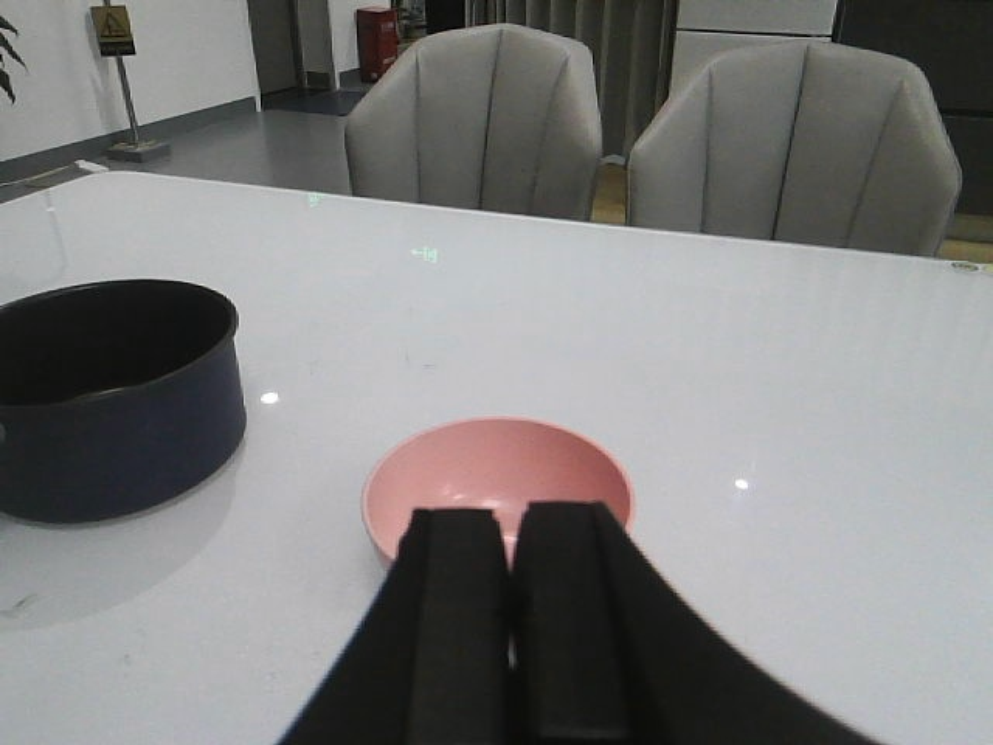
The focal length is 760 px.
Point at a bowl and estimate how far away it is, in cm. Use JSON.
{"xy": [501, 464], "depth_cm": 44.1}
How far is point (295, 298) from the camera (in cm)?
73.0
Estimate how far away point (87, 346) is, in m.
0.542
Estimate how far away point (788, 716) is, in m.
0.071
